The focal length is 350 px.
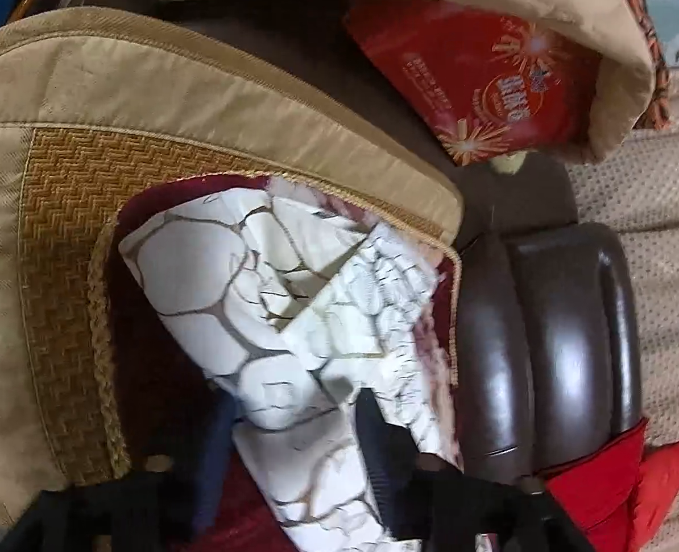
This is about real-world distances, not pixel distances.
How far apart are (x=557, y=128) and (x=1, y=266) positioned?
0.500 meters

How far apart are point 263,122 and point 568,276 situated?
2.206 ft

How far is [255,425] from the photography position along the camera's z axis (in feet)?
0.371

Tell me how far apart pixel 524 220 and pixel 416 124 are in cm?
44.5

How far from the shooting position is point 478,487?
0.213ft

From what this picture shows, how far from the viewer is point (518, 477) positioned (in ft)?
1.603

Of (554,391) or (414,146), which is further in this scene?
(554,391)

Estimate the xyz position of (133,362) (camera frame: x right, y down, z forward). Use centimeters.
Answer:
(-7.1, 2.9, 10.3)

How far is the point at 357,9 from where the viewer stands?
19.8cm

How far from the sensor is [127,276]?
0.361ft

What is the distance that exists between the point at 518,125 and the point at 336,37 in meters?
0.248

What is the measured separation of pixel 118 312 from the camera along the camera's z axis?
10.5 cm

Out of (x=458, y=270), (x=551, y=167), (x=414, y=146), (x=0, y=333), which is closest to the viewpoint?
(x=0, y=333)

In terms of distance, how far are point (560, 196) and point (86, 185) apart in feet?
2.738

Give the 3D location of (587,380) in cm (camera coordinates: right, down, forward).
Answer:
(50.7, 19.0, 54.9)

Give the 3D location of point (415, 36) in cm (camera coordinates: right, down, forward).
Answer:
(6.4, -18.0, 21.4)

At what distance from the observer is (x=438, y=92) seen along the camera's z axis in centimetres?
28.8

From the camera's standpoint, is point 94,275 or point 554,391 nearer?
point 94,275

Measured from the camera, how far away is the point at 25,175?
90mm

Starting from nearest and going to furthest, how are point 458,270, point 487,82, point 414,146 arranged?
point 487,82 → point 414,146 → point 458,270

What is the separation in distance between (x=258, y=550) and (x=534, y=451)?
24.58 inches

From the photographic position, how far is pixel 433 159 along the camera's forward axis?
0.370m
